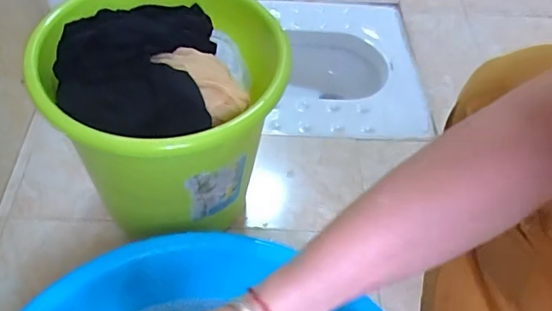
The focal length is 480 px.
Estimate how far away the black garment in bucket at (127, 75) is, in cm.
58.8
